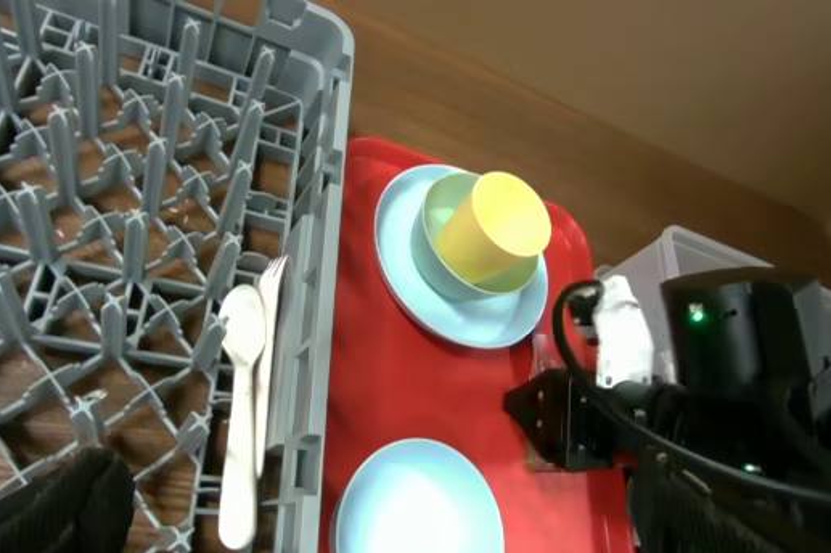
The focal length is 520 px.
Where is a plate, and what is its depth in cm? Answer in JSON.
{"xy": [489, 322], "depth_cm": 47.1}
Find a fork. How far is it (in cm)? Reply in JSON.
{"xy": [269, 286], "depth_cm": 35.7}
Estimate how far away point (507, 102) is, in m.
0.627
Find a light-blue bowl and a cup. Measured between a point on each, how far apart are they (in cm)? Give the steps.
Light-blue bowl: pixel (418, 521), depth ~ 36.2 cm
Cup: pixel (497, 232), depth ~ 39.8 cm
Gap in the image plane ~ 21.5 cm
Depth gap = 39.8 - 36.2 = 3.6 cm
Distance = sqrt(gap in the image plane**2 + depth gap**2) = sqrt(21.5**2 + 3.6**2) = 21.8 cm
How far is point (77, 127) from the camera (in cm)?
37.3
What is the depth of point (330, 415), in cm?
37.8
